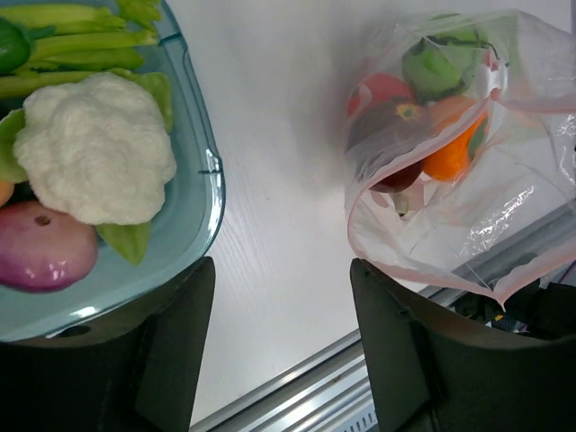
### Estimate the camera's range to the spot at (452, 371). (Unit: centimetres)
~6.0 cm

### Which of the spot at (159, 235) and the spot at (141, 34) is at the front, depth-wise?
The spot at (141, 34)

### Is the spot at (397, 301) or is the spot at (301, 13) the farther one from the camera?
The spot at (301, 13)

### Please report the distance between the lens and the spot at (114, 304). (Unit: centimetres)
~26.8 cm

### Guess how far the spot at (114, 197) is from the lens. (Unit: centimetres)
~25.7 cm

